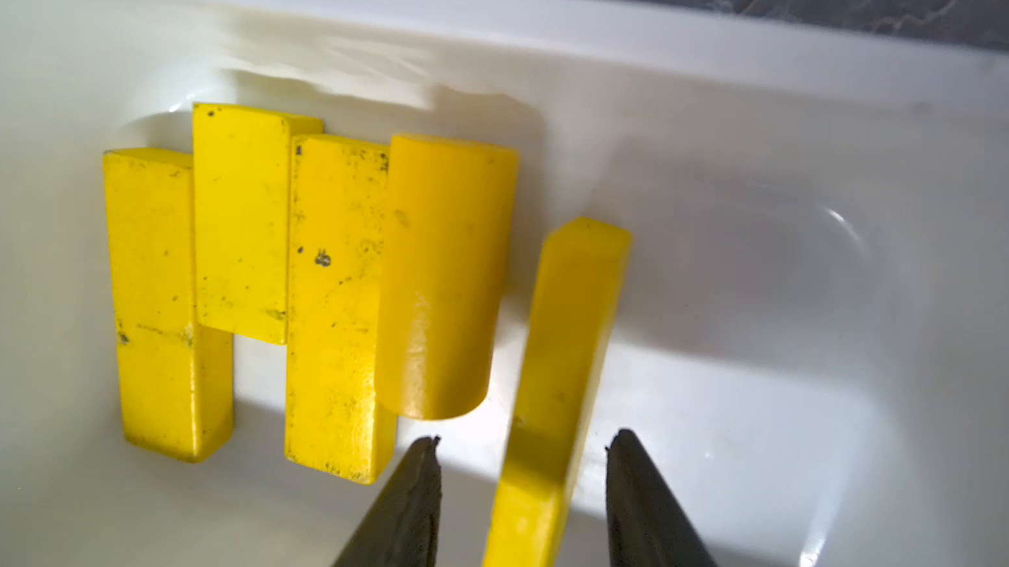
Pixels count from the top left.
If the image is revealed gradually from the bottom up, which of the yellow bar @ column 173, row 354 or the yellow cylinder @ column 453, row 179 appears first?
The yellow bar

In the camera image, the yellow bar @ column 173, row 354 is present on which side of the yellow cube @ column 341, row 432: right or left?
Left

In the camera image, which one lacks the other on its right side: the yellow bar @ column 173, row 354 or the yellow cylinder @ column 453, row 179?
The yellow cylinder

